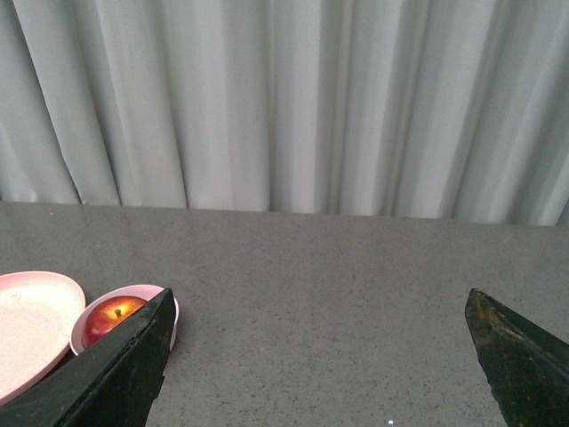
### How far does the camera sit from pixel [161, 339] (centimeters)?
8.8 cm

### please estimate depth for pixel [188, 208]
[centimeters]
75.7 cm

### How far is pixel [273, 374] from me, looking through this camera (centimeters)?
41.1 cm

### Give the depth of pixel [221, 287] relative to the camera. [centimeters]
54.1 cm

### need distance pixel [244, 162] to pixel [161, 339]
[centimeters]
62.3 cm

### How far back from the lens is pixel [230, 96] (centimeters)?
62.0 cm

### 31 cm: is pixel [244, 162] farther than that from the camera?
yep

